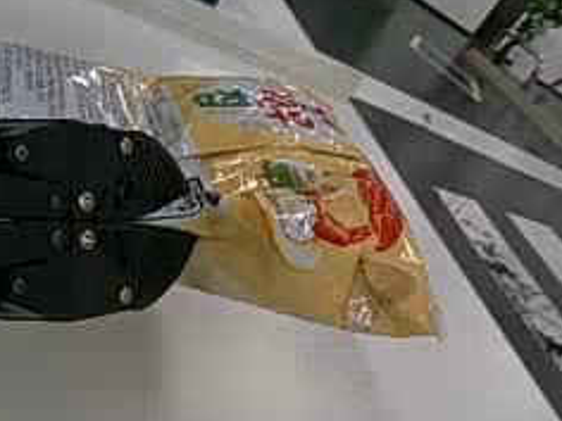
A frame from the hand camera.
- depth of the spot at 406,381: 14.7 in
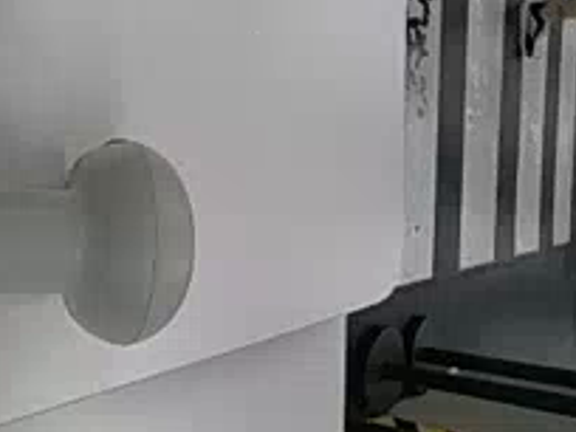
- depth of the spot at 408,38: 96.2 in
